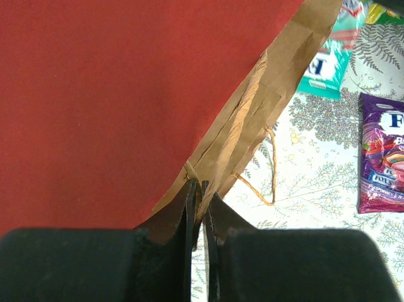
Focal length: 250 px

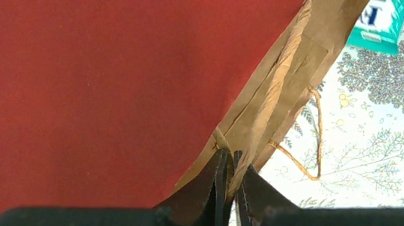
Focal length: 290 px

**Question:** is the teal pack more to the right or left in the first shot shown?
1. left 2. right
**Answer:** 2.

